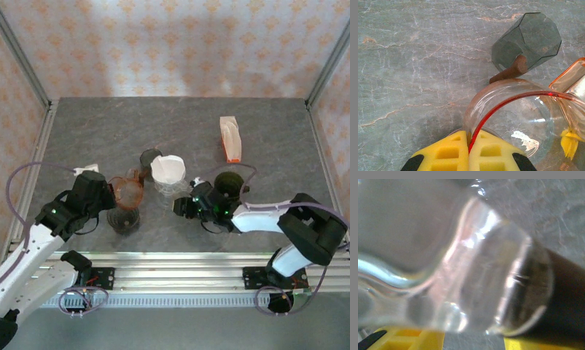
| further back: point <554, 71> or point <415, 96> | point <554, 71> |
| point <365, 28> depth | 0.24 m |
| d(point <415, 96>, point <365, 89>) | 0.08 m |
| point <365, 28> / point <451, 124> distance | 0.22 m |
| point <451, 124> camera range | 0.24 m |
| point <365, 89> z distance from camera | 0.22 m |
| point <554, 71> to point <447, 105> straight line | 0.27 m |
